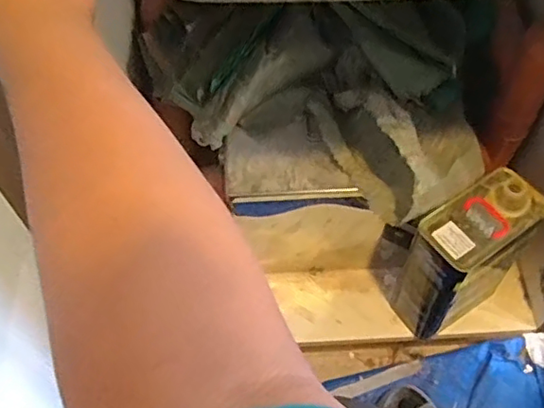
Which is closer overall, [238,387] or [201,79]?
[238,387]

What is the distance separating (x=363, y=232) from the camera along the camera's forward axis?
1030 millimetres

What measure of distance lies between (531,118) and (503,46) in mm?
115

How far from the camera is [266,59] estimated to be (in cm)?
80.4

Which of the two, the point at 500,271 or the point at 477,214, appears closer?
the point at 477,214

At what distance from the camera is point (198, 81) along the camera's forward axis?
82.7 centimetres

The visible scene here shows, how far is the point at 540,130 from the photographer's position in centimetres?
83.3

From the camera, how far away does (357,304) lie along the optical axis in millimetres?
947

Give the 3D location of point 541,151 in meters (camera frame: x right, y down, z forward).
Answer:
(0.391, -0.075, 0.838)

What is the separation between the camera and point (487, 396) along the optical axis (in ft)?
3.15

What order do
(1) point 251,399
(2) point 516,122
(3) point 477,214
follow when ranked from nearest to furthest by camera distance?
1. (1) point 251,399
2. (3) point 477,214
3. (2) point 516,122

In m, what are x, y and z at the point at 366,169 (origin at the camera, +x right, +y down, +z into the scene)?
(0.128, -0.046, 0.788)

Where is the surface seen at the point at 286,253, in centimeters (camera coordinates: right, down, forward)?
(2.5, 8.5, 101.0)

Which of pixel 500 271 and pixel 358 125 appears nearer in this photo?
pixel 358 125

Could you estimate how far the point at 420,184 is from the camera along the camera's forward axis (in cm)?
69.5

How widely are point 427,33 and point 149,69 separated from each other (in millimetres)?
418

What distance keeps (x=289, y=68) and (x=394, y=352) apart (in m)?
0.53

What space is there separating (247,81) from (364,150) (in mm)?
187

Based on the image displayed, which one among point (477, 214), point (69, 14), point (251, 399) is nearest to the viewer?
point (251, 399)

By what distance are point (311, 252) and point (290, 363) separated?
82.1cm

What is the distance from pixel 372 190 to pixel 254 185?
161mm

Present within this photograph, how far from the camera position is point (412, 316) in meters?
0.91

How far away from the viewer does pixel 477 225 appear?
0.75 metres
